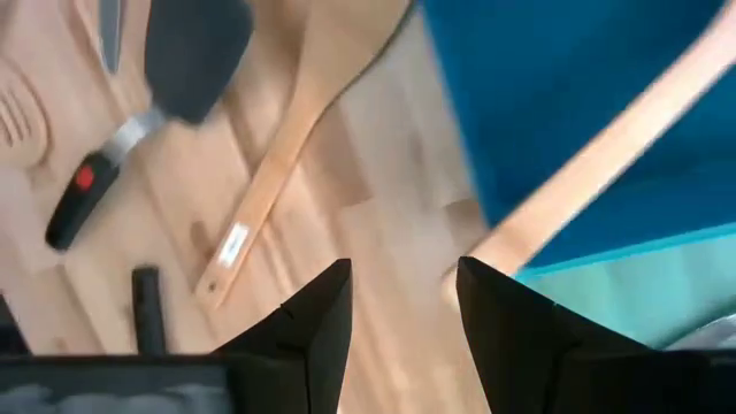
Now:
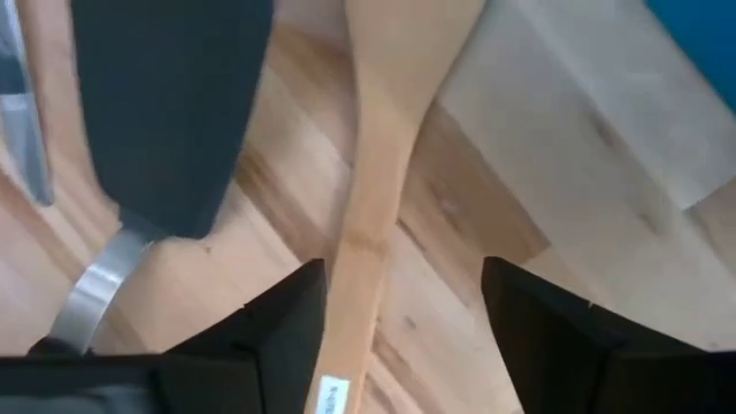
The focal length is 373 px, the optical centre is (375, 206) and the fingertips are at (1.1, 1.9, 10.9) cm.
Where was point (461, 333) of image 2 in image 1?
[312, 227]
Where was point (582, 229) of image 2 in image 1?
[392, 196]
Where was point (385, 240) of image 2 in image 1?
[288, 164]
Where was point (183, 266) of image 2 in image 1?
[180, 139]
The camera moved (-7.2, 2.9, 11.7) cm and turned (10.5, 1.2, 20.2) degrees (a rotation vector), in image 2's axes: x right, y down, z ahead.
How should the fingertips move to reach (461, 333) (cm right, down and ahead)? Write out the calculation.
Match in image 1: (312, 227)
Lens distortion: small
Corrected for the turn = (312, 227) rotated by (-10.5, -1.2, -20.2) degrees = (326, 319)
Disparity in x = 326 - 461 = -135 px
Pixels from centre = 326 - 375 = -49 px
Depth = (focal length * move right - pixels from centre * move ahead) / disparity = (373 * (-7.2) - (-49) * 11.7) / (-135) = (-2685.6 - (-573.3)) / (-135) = -2112.3 / (-135) = 15.6 cm
Right of the camera = (x - centre x) * depth / focal length = (461 - 375) * 15.6 / 373 = 3.6 cm
Down from the camera = (y - centre y) * depth / focal length = (333 - 206) * 15.6 / 373 = 5.3 cm
Offset = (right, down, depth) - fingertips = (3.6, 5.3, 15.6) - (1.1, 1.9, 10.9) = (2.5, 3.4, 4.7) cm
Would the fingertips close on that exact spot? no
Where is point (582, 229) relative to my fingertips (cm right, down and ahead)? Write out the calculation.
Match in image 1: (392, 196)
Lens distortion: small
Corrected for the turn = (392, 196) rotated by (-10.5, -1.2, -20.2) degrees = (392, 259)
Disparity in x = 392 - 582 = -190 px
Pixels from centre = 392 - 375 = 17 px
Depth = (focal length * move right - pixels from centre * move ahead) / disparity = (373 * (-7.2) - 17 * 11.7) / (-190) = (-2685.6 - 198.9) / (-190) = -2884.5 / (-190) = 15.2 cm
Right of the camera = (x - centre x) * depth / focal length = (582 - 375) * 15.2 / 373 = 8.4 cm
Down from the camera = (y - centre y) * depth / focal length = (229 - 206) * 15.2 / 373 = 0.9 cm
Offset = (right, down, depth) - fingertips = (8.4, 0.9, 15.2) - (1.1, 1.9, 10.9) = (7.3, -1.0, 4.3) cm
Would the fingertips close on that exact spot? no
